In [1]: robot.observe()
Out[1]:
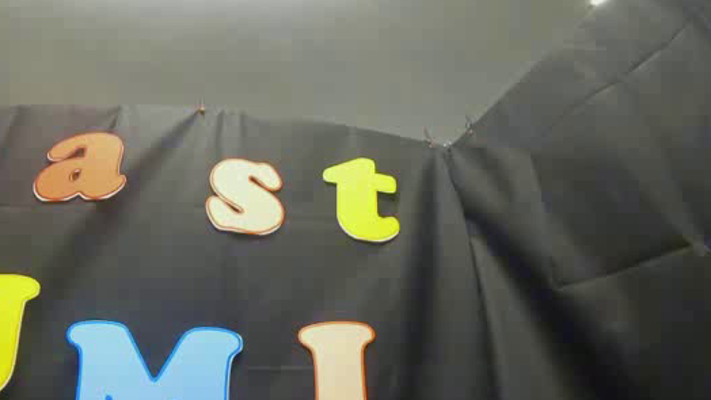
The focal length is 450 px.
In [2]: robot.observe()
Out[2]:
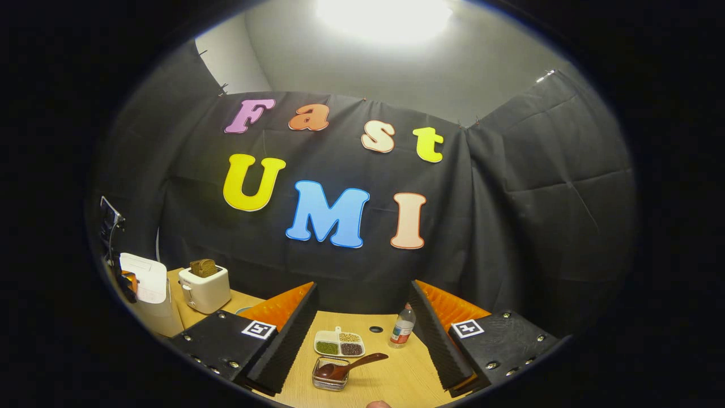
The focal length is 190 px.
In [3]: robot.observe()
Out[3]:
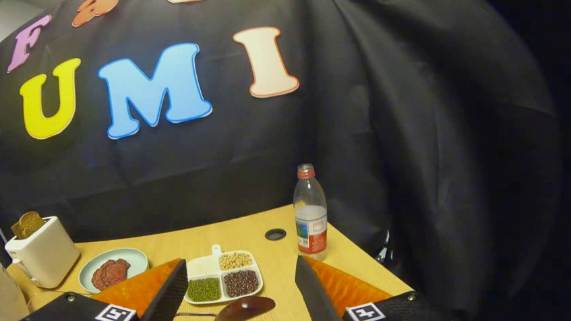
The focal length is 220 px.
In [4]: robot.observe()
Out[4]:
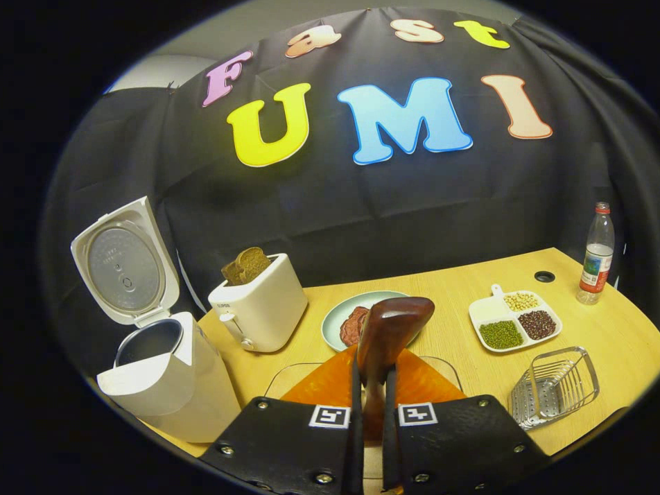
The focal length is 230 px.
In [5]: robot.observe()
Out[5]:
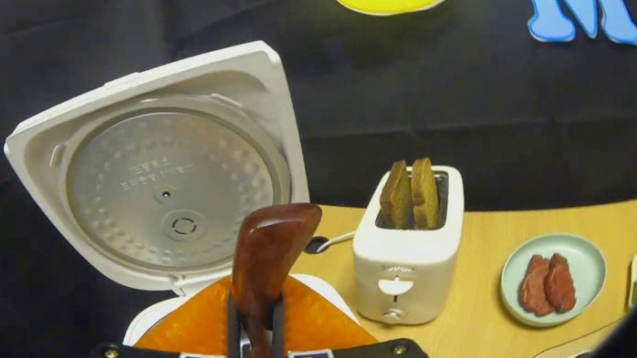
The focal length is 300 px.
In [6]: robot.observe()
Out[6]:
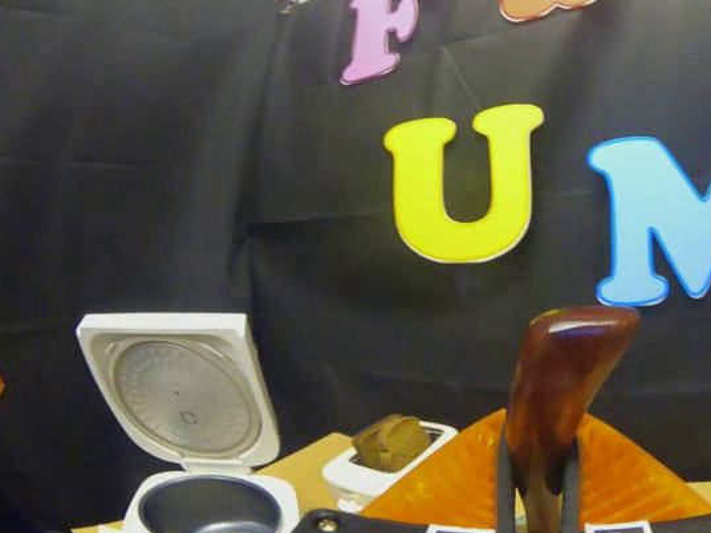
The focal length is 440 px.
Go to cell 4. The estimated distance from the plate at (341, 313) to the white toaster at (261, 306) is 0.189m.
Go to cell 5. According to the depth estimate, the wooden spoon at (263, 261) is 0.096m from the camera.
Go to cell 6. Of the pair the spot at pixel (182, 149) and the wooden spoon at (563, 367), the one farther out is the spot at pixel (182, 149).
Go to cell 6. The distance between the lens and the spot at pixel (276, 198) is 1.221m.
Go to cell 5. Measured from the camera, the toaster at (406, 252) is 0.312m away.
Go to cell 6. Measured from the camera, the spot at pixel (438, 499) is 0.090m away.
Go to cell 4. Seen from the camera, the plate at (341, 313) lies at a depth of 0.501m.
